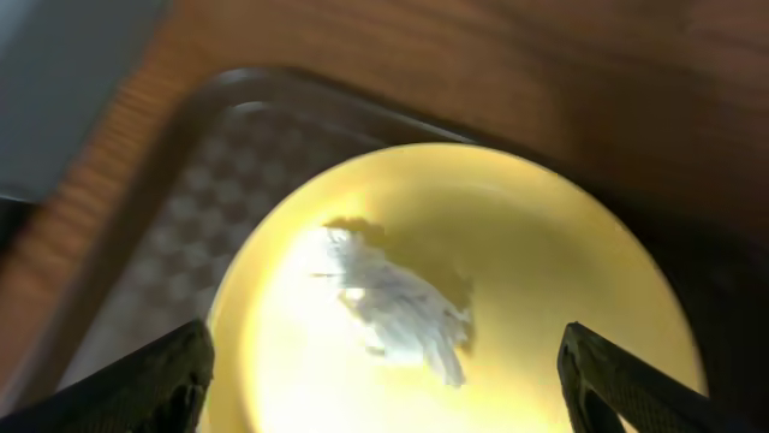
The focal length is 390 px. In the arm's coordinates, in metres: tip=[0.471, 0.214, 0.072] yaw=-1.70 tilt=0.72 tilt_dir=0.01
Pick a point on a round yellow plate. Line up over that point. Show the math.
Round yellow plate: pixel (541, 277)
Spot straight below the gripper: (400, 346)
Offset right in the image ≈ 0.059 m
Offset up in the image ≈ 0.028 m
Image right, in the arm's axes = (cos(yaw), sin(yaw)) = (cos(-1.70), sin(-1.70)) = (-0.129, -0.992)
Image up, in the arm's axes = (-sin(yaw), cos(yaw)) = (0.992, -0.129)
Move = offset right × image right + offset up × image up = 0.059 × (-0.129, -0.992) + 0.028 × (0.992, -0.129) = (0.020, -0.062) m
New position = tip + move = (0.471, 0.214) + (0.020, -0.062) = (0.491, 0.152) m
Distance to move = √(0.020² + (-0.062)²) = 0.065 m
Lined up before the move (within 0.02 m)? 0.065 ≥ 0.02, so no
